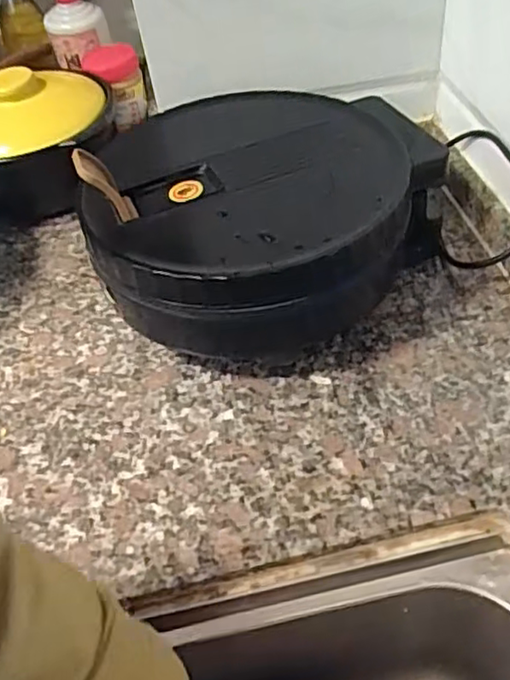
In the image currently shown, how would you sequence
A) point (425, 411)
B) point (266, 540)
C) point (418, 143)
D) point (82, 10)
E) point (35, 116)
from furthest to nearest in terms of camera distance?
point (82, 10)
point (35, 116)
point (418, 143)
point (425, 411)
point (266, 540)

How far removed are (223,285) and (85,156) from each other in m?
0.165

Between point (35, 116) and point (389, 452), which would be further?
point (35, 116)

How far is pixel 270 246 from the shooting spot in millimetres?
480

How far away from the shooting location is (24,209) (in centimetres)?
74.3

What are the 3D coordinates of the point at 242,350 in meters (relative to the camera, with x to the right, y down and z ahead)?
(-0.010, 0.008, 0.530)

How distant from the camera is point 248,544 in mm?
455

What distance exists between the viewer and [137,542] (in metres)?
0.468

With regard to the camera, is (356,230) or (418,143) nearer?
(356,230)

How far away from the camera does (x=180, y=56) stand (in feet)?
2.896

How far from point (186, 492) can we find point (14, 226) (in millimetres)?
440

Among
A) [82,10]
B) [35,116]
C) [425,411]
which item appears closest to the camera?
[425,411]

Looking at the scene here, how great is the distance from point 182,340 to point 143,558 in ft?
0.551

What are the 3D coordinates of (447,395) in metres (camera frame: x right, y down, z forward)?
(0.160, 0.046, 0.519)

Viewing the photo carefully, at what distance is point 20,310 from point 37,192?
149 millimetres

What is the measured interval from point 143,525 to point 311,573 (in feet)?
0.415

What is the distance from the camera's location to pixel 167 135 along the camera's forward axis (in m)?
0.659

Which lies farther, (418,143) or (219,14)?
(219,14)

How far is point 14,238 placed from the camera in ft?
2.457

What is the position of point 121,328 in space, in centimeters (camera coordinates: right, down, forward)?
(-12.8, -1.2, 61.7)

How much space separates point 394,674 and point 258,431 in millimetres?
241

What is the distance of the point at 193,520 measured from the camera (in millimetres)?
474

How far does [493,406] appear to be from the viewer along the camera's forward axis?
506 mm
